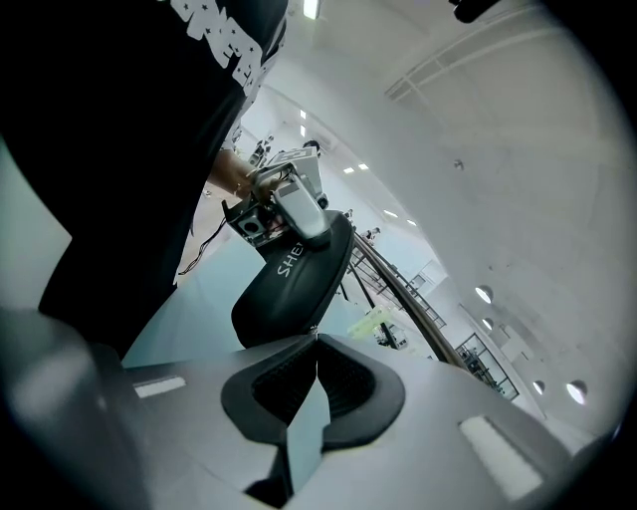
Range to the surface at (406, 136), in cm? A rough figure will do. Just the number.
223
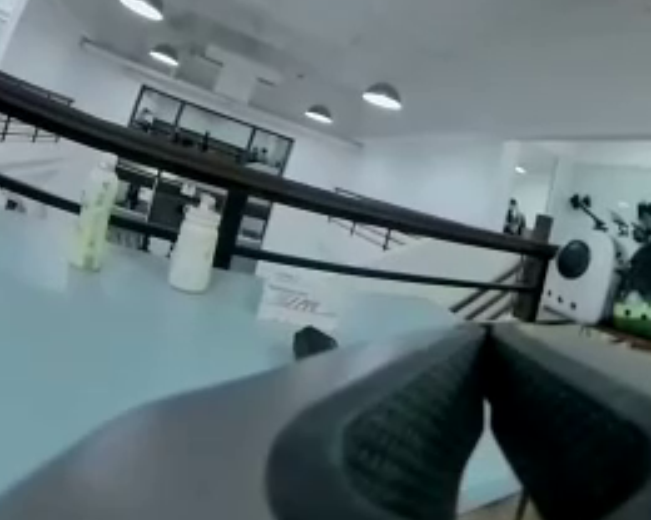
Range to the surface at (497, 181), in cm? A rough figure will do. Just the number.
451
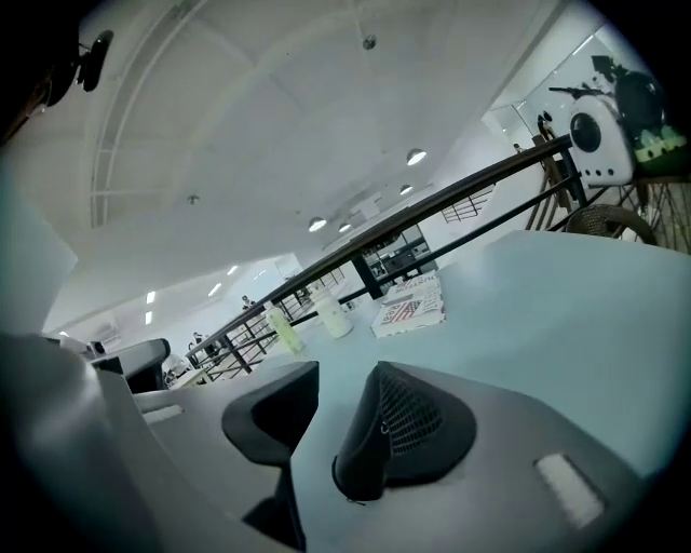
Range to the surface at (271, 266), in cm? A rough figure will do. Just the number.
660
